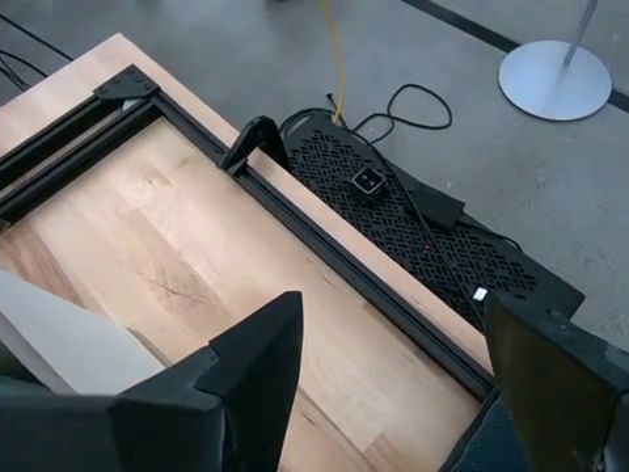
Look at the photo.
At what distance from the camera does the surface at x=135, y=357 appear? 330 millimeters.
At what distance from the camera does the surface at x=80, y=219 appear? 483 millimeters.
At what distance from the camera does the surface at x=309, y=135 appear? 832 millimeters.
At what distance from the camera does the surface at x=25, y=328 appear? 213 millimeters.
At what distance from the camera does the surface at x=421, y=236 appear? 699 millimeters.
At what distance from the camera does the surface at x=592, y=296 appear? 1140 millimeters.
